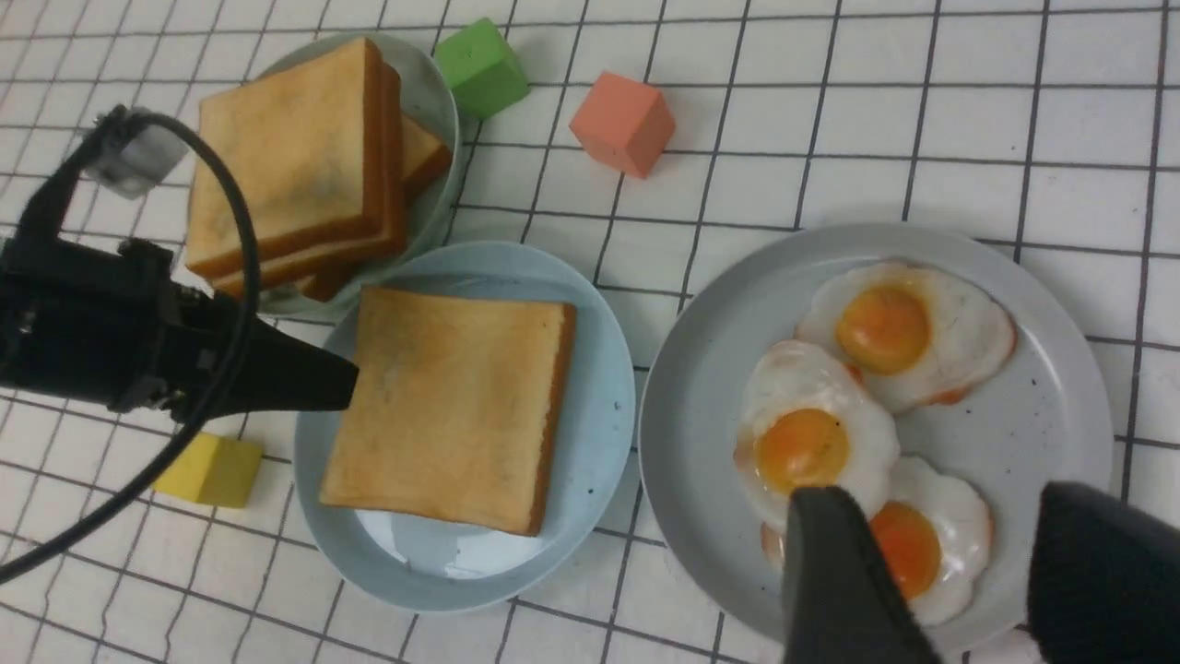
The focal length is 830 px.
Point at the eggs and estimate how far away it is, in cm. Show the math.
Location: (803, 444)
Opposite edges: (736, 444), (891, 416)
Size in the image = sqrt((891 - 736)^2 + (444 - 416)^2) = 158 px
Actual size: about 6.8 cm
Depth = focal length * actual size / size in the image = 830 * 6.8 / 158 = 35.7 cm
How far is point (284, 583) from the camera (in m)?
0.443
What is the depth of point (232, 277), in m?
0.469
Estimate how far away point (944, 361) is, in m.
0.356
